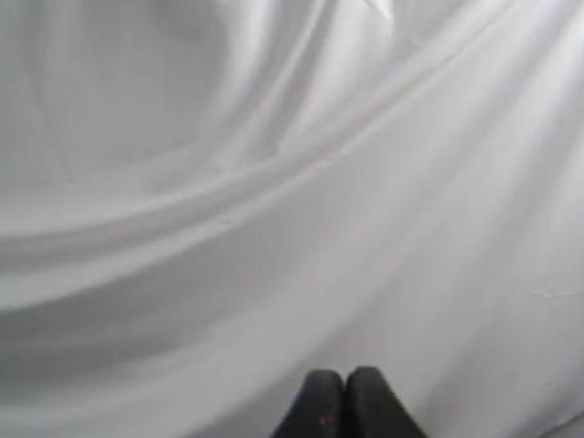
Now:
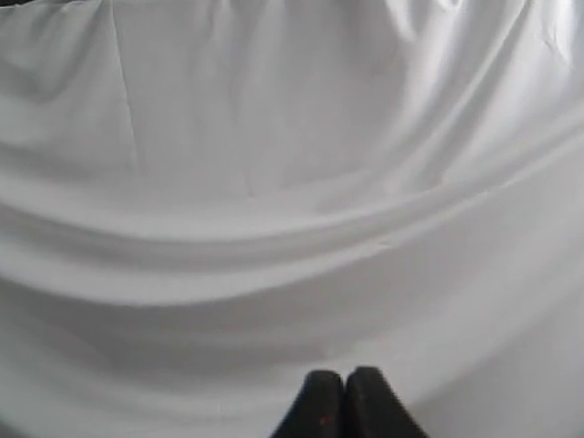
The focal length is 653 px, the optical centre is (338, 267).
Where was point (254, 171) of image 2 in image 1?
[70, 153]
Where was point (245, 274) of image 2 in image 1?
[75, 270]
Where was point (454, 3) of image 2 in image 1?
out of view
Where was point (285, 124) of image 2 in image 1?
[99, 99]
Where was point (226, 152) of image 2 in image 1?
[34, 134]
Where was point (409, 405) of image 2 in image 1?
[269, 383]
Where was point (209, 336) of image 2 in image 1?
[43, 340]
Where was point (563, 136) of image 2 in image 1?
[392, 98]
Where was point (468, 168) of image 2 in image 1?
[303, 136]
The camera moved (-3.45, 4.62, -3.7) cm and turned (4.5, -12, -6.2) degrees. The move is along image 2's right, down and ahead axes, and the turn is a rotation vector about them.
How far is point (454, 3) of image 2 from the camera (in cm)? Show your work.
Match in image 1: out of view, so can't triangulate
Estimated depth: about 119.4 cm
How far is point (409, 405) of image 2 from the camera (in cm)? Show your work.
Match in image 1: (269, 383)
Lens distortion: small
Without the rotation = (269, 383) rotated by (-4.5, 12, 6.2) degrees = (391, 436)
Parallax in y = 436 - 405 = 31 px
Pixels from centre = 436 - 267 = 169 px
Depth = (focal length * move down - pixels from centre * move ahead) / parallax = (653 * 4.62 - 169 * (-3.7)) / 31 = (3016.86 - (-625.3)) / 31 = 3642.16 / 31 = 117.5 cm
